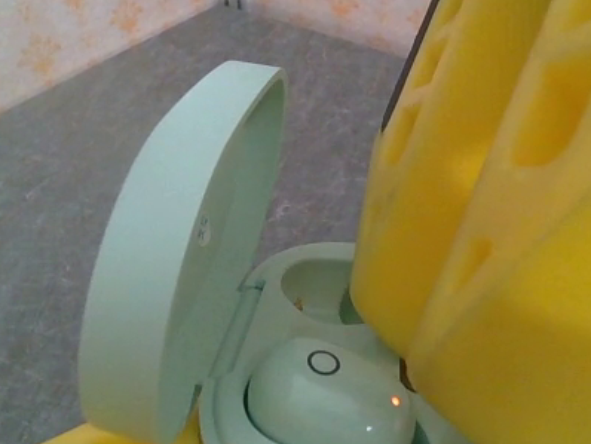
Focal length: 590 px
The depth at the spot at pixel 57,297 is 48.7 centimeters.
Between the spot at pixel 270,232 and the spot at pixel 33,85, the greater distance from the camera belongs to the spot at pixel 33,85.
In terms of distance to the camera, between the spot at pixel 394,61 and the spot at pixel 320,440 the larger belongs to the spot at pixel 394,61.
